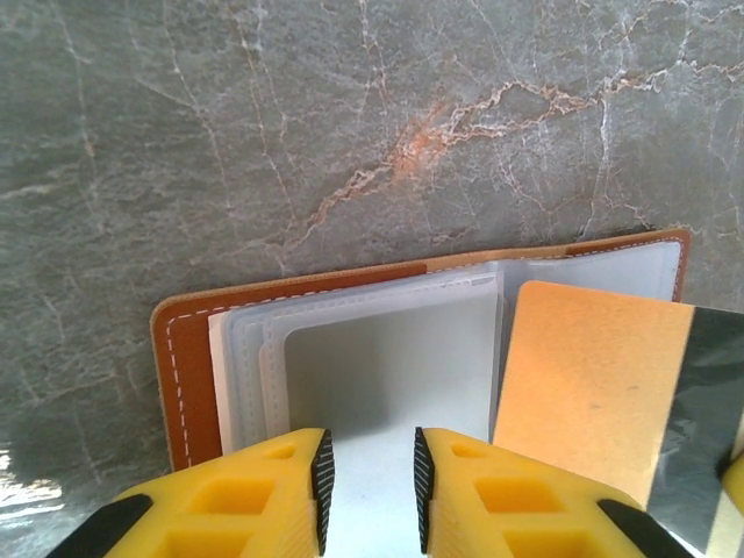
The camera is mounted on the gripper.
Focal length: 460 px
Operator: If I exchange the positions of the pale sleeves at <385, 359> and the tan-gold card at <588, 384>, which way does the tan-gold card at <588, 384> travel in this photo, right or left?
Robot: left
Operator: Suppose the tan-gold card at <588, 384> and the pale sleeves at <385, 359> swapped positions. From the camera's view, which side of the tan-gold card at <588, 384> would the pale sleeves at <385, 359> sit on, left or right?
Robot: right
